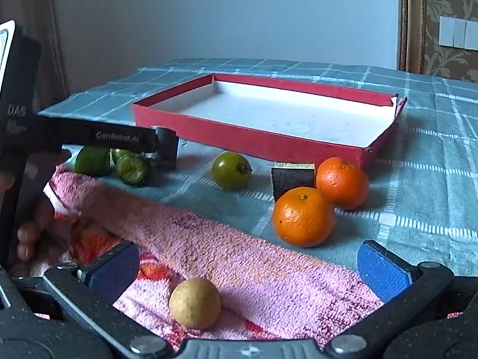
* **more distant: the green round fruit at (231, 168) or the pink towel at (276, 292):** The green round fruit
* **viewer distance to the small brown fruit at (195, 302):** 17 cm
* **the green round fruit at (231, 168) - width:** 4 cm
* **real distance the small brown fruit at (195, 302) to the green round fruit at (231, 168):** 14 cm
